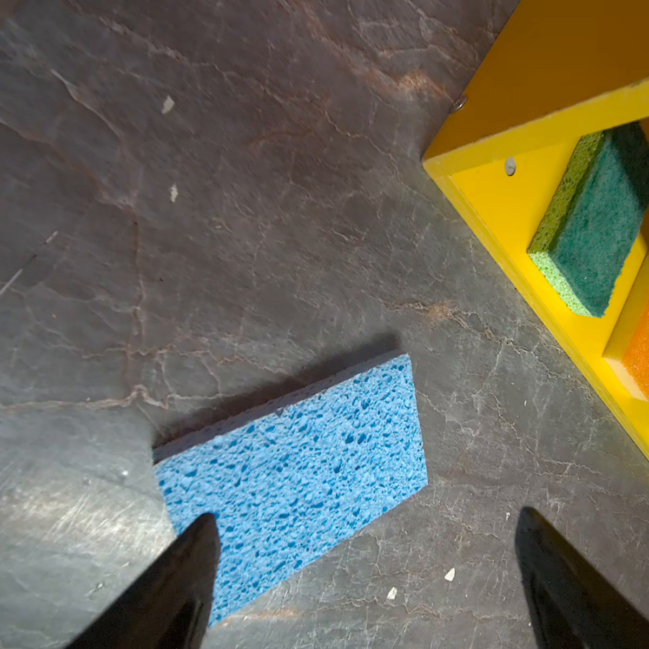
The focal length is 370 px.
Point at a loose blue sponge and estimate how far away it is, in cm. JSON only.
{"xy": [296, 449], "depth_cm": 16.3}
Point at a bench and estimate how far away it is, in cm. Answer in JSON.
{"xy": [20, 225], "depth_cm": 11.8}
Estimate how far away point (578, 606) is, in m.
0.068
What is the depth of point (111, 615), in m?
0.064
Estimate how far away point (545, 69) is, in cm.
15.0
